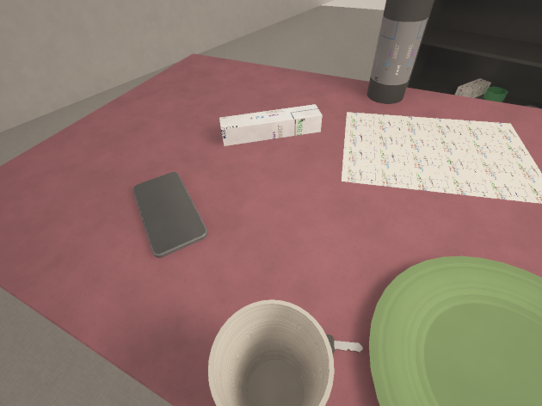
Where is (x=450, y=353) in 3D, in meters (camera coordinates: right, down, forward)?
(0.170, 0.143, 0.272)

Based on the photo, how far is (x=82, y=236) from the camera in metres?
0.394

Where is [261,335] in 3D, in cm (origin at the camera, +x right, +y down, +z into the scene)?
(-0.8, 11.2, 24.2)

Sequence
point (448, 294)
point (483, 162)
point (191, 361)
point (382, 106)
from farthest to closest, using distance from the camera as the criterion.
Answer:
point (382, 106) → point (483, 162) → point (448, 294) → point (191, 361)

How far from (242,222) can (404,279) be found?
0.697 feet

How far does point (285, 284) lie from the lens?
33.3 centimetres

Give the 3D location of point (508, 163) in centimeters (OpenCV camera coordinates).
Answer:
(37.8, -6.4, 45.8)

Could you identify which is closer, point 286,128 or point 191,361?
point 191,361

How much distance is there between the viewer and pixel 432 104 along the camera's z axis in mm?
591

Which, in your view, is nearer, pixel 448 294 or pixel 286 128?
pixel 448 294

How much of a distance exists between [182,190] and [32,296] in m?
0.218

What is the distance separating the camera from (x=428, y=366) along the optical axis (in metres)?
0.266

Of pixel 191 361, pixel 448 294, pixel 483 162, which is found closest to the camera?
pixel 191 361

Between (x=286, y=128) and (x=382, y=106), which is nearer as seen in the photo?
(x=286, y=128)

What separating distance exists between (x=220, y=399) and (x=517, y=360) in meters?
0.275

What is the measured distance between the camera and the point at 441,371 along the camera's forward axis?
263 millimetres

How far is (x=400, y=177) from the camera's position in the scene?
17.56 inches

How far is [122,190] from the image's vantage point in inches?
17.89

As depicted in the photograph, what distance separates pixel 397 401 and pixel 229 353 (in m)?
0.150

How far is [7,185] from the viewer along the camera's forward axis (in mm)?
476

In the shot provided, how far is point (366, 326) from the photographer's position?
297 millimetres

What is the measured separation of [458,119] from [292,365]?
1.769 feet

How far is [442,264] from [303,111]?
0.338 meters
